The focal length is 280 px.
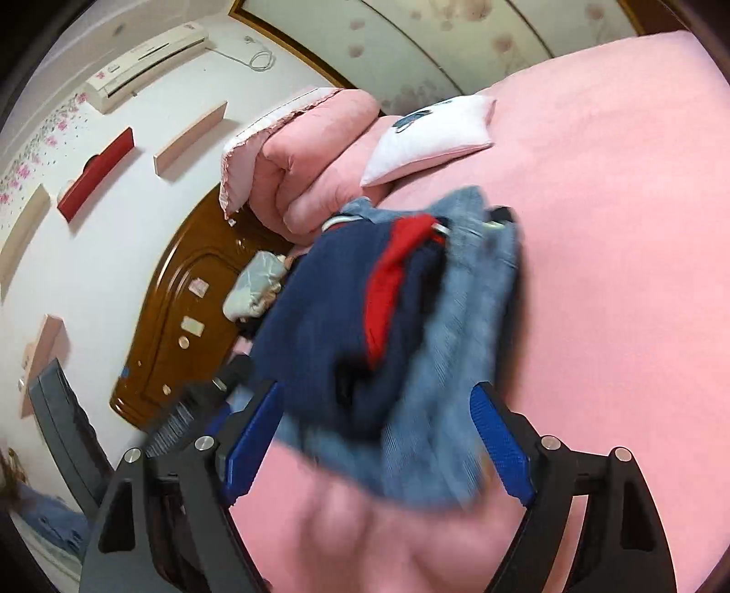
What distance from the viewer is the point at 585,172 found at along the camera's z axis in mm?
318

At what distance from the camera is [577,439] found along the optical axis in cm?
17.4

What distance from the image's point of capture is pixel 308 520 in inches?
12.21

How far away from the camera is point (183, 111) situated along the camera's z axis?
3.481 ft

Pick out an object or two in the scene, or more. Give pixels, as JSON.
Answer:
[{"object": "white pillow", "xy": [429, 132]}, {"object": "pink bed cover", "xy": [615, 228]}, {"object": "wooden headboard", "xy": [177, 309]}, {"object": "rolled pink quilt", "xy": [296, 159]}]

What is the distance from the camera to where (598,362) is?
0.195 metres

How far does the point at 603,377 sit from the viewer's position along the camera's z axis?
184mm

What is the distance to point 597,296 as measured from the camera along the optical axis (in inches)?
8.91
